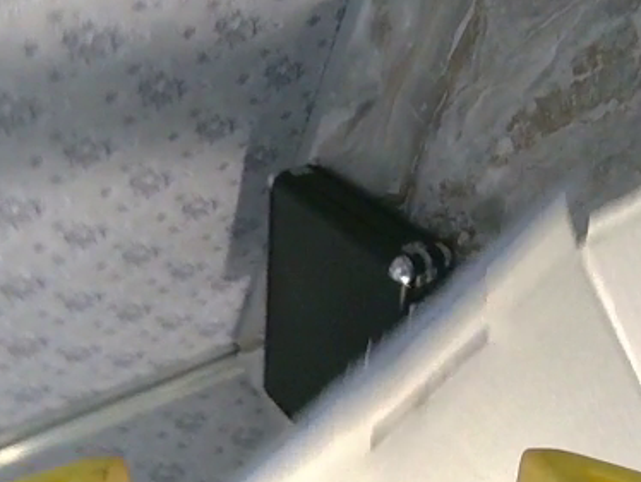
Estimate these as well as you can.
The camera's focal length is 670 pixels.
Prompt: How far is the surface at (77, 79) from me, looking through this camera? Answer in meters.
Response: Approx. 0.538 meters.

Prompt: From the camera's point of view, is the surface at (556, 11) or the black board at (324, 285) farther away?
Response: The black board at (324, 285).

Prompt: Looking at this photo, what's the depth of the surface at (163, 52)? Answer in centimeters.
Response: Approx. 56.3 centimeters.

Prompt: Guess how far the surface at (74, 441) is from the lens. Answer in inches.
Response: Approx. 36.9 inches.

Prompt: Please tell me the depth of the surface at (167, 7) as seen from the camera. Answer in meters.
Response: Approx. 0.530 meters.

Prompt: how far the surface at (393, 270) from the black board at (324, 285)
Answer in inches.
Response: Approx. 4.2 inches.

